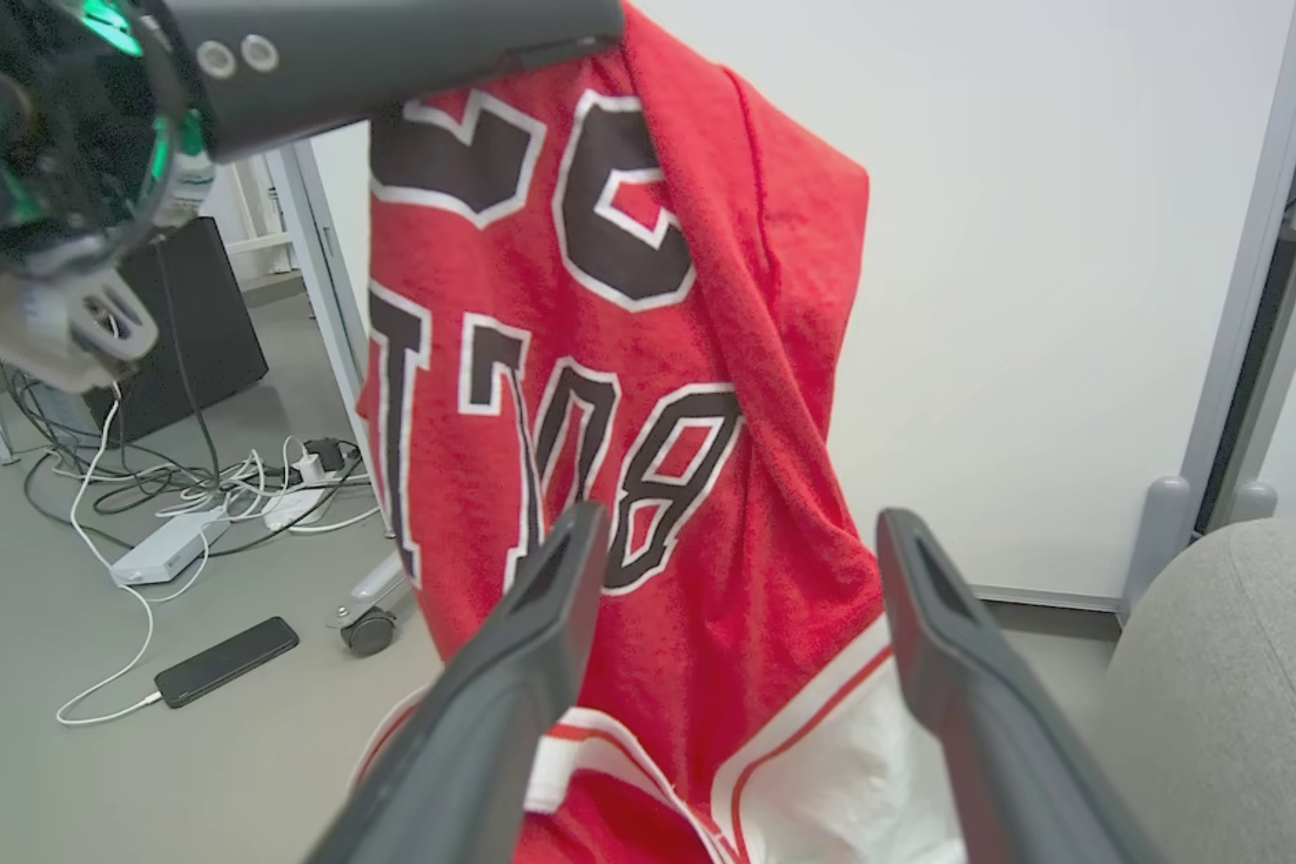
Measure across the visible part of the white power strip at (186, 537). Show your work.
True size ~ 20.4 cm
Edges: (124, 585), (221, 510)
Size in pixels = sqrt((221 - 124)**2 + (585 - 510)**2) = 123 px
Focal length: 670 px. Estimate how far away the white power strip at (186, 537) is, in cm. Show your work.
Distance from the camera = focal length * true size / size in pixels = 670 * 20.4 / 123 = 111.1 cm
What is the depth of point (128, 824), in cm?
65.2
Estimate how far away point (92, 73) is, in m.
0.128
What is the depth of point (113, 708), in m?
0.795
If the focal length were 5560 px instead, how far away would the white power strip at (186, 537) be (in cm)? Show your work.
Distance from the camera = focal length * true size / size in pixels = 5560 * 20.4 / 123 = 922.1 cm
